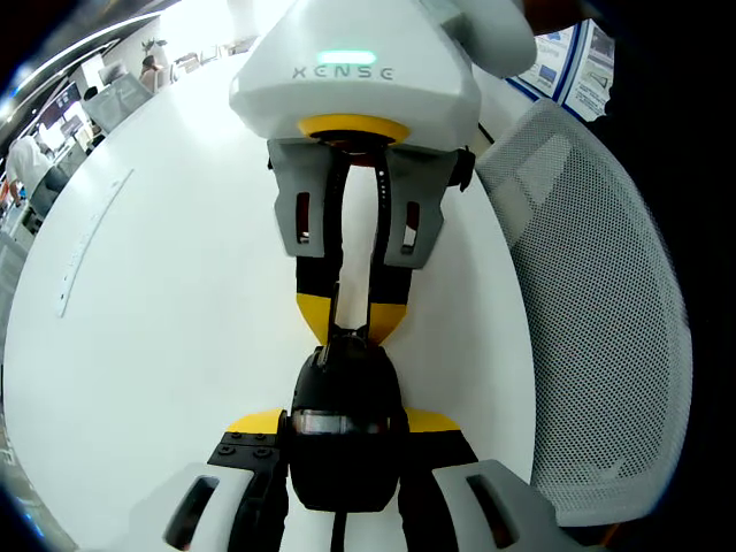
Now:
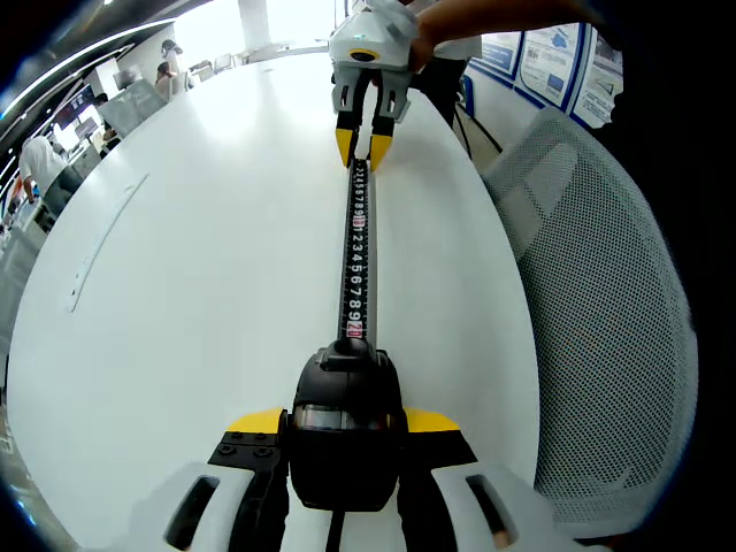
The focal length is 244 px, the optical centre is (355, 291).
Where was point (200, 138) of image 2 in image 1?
[186, 135]
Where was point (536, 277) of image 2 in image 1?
[530, 270]
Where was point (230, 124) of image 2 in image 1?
[216, 120]
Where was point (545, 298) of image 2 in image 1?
[540, 291]
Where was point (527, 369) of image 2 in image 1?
[523, 364]
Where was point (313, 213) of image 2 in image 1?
hidden
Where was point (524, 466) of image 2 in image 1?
[523, 459]
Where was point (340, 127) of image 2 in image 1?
hidden
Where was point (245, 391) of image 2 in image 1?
[242, 396]
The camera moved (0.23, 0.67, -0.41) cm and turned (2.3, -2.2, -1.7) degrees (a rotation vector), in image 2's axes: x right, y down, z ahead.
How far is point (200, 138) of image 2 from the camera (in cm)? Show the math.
Match in image 1: (186, 135)
Lens distortion: too large to triangulate
Depth by eye ≈ 37.7 cm
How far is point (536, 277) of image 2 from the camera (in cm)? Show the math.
Match in image 1: (530, 270)
Lens distortion: too large to triangulate
Depth by eye ≈ 22.0 cm
